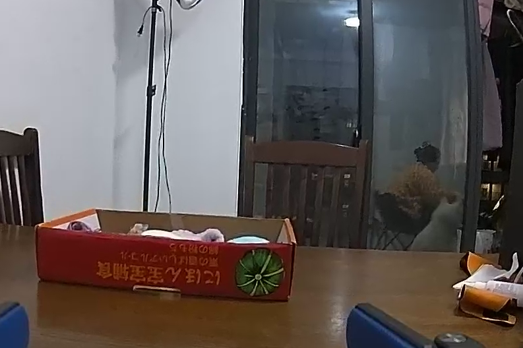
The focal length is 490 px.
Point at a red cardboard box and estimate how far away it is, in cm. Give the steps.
Location: (109, 258)
Opposite edges: (35, 246), (293, 260)
Span in pixels = √((293 - 35)² + (260 - 246)²) = 258 px
True span ≈ 32.4 cm
Depth = focal length · true span / span in pixels = 490 · 32.4 / 258 = 61.5 cm
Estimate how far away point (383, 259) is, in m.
0.806
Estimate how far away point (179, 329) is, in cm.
46.9
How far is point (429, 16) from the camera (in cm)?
213.2
